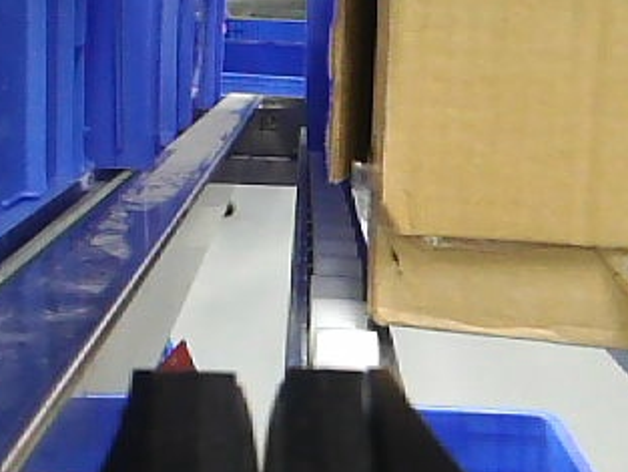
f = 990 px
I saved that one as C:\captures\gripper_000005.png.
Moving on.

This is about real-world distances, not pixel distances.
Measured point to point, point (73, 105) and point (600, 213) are 33.5 centimeters apart.
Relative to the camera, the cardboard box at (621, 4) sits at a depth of 31.8 centimeters.
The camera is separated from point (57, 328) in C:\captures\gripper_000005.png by 28.1 centimeters.
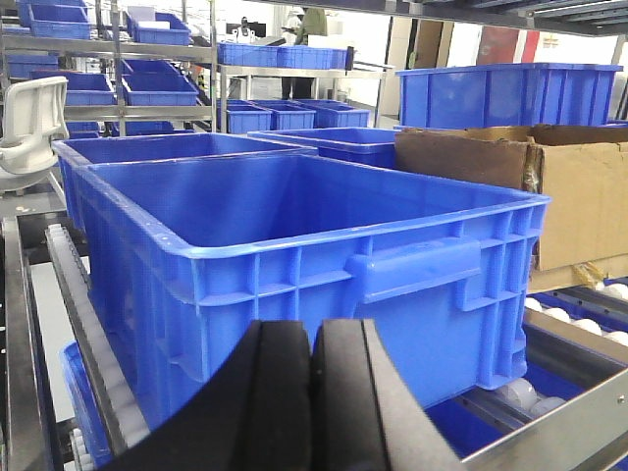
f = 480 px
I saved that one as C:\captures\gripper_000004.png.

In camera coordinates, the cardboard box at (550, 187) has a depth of 58.2 centimeters.
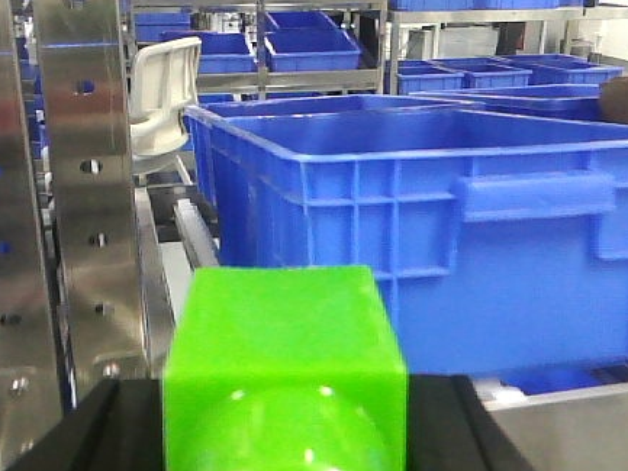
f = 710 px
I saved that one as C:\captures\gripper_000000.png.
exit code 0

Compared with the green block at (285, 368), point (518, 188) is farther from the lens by 35.6 centimeters.
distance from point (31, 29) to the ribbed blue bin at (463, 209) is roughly 27.2 centimeters
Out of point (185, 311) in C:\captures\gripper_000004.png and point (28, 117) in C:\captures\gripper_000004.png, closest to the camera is point (185, 311) in C:\captures\gripper_000004.png.
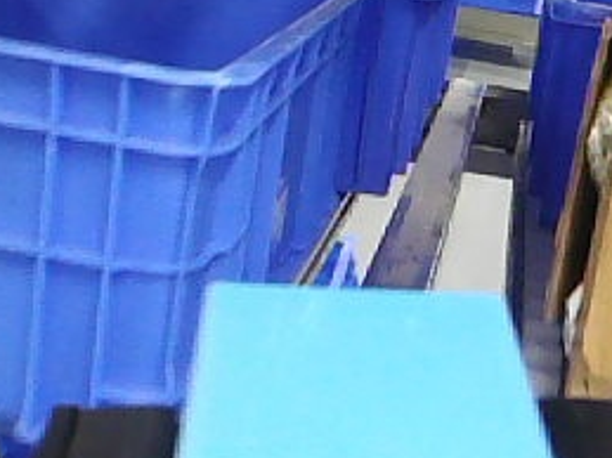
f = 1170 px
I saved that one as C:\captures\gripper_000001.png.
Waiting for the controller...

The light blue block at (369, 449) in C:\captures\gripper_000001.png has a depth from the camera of 9.0 centimeters.
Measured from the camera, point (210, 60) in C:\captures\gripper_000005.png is 94.7 centimeters away.
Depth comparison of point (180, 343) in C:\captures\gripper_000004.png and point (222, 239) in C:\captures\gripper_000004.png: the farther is point (222, 239) in C:\captures\gripper_000004.png.
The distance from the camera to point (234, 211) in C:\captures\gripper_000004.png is 68.8 centimeters.
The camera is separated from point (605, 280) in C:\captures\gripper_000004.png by 68.1 centimeters.
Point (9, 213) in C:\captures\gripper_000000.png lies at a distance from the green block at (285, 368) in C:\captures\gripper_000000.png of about 36.4 centimeters.
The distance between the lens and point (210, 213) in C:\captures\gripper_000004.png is 66.8 centimeters.
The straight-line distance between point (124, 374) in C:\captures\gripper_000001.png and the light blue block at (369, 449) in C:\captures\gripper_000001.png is 38.0 centimeters.
